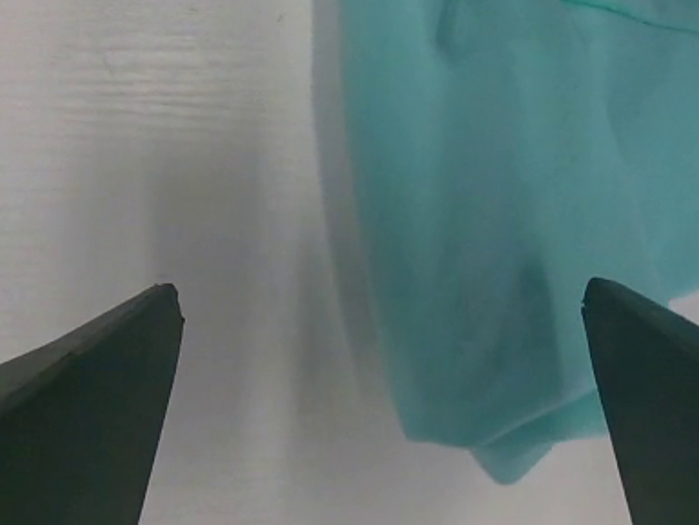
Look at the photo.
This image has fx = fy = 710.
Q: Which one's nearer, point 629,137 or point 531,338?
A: point 531,338
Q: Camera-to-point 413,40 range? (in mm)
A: around 172 millimeters
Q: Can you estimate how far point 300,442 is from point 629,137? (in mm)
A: around 141 millimeters
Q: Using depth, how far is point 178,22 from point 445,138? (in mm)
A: around 79 millimeters
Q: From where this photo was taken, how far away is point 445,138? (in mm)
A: around 178 millimeters
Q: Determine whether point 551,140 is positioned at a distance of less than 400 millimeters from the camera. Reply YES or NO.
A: YES
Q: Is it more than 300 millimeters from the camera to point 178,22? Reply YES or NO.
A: NO
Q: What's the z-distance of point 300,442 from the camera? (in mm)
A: around 216 millimeters
